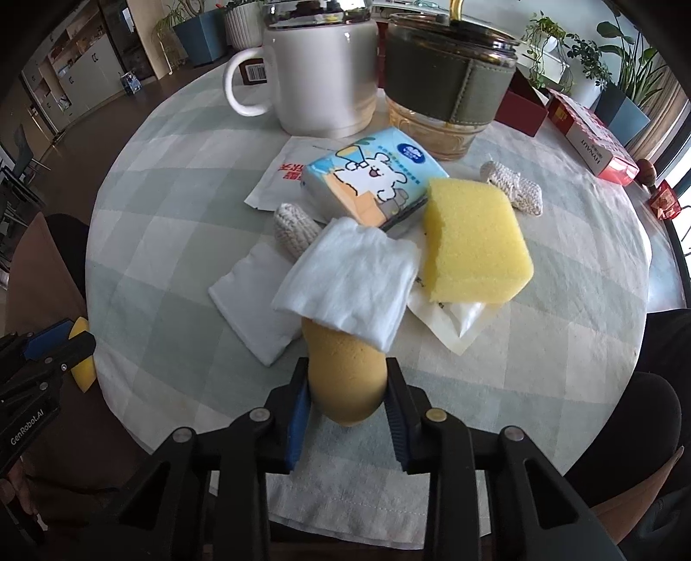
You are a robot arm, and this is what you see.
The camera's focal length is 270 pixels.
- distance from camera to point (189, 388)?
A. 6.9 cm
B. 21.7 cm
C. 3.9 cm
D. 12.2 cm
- D. 12.2 cm
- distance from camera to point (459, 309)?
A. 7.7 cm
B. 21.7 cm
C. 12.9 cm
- C. 12.9 cm
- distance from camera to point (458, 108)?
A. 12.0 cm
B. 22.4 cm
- A. 12.0 cm
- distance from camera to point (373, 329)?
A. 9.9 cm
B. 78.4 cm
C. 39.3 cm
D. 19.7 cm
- A. 9.9 cm
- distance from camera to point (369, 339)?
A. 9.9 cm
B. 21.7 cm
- A. 9.9 cm
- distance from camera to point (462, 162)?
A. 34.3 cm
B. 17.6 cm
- B. 17.6 cm
